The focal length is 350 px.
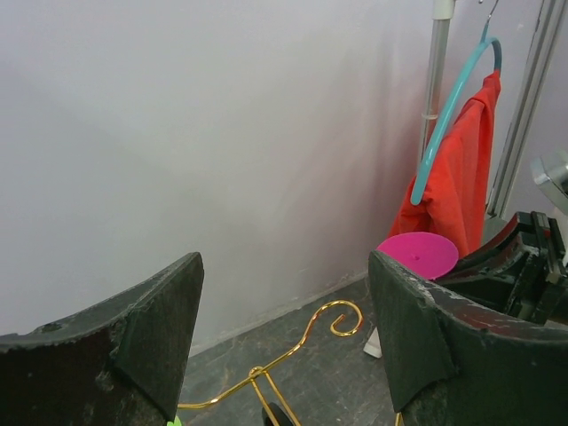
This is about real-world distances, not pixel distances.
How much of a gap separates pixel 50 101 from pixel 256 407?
0.514 metres

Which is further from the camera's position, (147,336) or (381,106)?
(381,106)

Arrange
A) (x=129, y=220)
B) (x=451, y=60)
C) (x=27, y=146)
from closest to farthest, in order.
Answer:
(x=27, y=146) → (x=129, y=220) → (x=451, y=60)

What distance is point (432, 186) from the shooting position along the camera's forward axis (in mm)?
387

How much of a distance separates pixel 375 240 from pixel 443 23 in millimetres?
419

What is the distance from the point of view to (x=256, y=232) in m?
0.580

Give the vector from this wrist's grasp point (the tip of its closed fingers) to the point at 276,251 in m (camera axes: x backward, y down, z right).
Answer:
(-0.471, 0.051, -0.021)

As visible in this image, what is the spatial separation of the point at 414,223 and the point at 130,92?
37.9cm

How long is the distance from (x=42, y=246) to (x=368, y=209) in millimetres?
530

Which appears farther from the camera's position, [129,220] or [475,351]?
[129,220]

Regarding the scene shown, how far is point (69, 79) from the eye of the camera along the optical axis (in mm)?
376

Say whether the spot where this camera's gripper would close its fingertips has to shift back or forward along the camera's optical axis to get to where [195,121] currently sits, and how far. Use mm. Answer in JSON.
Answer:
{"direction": "forward", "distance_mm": 304}

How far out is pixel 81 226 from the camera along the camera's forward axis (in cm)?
45.7

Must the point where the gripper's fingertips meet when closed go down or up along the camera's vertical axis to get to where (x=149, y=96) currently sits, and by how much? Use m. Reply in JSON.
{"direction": "up", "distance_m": 0.160}

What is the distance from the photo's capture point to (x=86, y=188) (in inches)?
17.22

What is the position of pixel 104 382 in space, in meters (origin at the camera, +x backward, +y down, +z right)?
(-0.070, 0.035, -0.038)

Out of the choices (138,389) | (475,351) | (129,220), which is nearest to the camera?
(475,351)

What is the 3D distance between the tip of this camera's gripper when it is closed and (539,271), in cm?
21.8

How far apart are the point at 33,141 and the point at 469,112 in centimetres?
54.8

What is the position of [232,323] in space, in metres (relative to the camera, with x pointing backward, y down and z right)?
(-0.658, 0.211, -0.109)

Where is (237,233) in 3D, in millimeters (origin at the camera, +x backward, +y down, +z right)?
(-566, 35, -85)

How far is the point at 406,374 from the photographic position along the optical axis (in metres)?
0.101

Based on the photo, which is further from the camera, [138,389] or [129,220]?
[129,220]

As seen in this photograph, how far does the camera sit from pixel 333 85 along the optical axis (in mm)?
515

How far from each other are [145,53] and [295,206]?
31.4cm

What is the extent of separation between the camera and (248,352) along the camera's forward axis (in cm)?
63.5

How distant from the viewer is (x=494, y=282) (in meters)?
0.277
